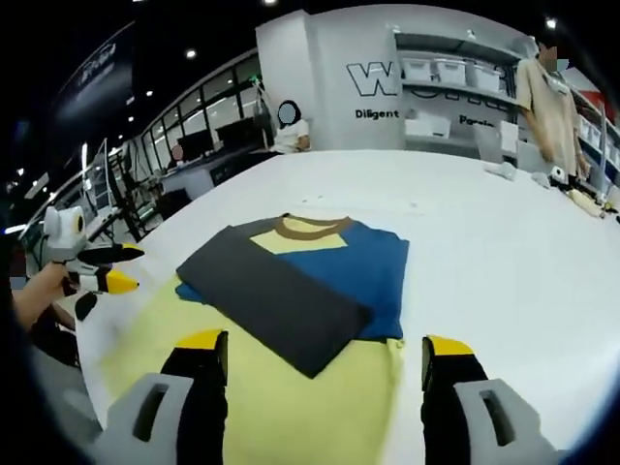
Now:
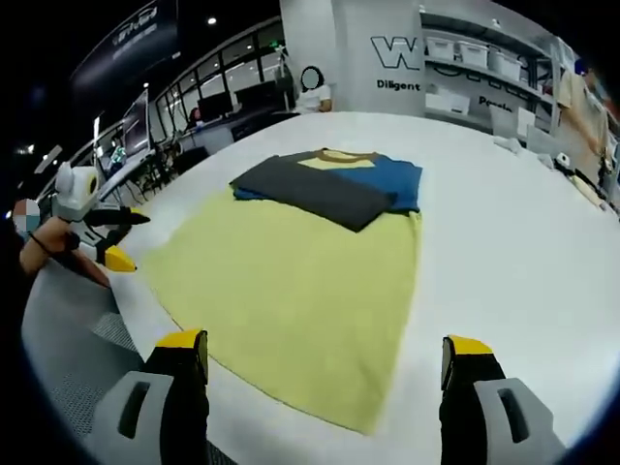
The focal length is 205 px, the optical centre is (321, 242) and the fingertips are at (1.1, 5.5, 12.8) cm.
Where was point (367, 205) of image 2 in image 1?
[327, 335]
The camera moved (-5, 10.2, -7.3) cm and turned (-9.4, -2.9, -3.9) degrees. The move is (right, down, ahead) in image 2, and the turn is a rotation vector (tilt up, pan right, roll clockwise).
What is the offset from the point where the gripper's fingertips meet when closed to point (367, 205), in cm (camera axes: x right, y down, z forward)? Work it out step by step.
Match in image 1: (327, 335)
Lens distortion: small
With the camera's turn undone = (327, 335) rotated by (9.4, 2.9, 3.9) degrees = (332, 298)
Parallax in y = 298 - 205 = 93 px
Pixels from centre = 298 - 242 = 56 px
Depth = (focal length * move down - pixels from centre * move ahead) / parallax = (205 * 10.2 - 56 * (-7.3)) / 93 = (2091 - (-408.8)) / 93 = 2499.8 / 93 = 26.9 cm
Right of the camera ≈ 6.3 cm
Down from the camera ≈ -4.9 cm
Offset = (right, down, depth) - fingertips = (6.3, -4.9, 26.9) - (1.1, 5.5, 12.8) = (5.2, -10.4, 14.1) cm
Would closing now pinch that exact spot? no
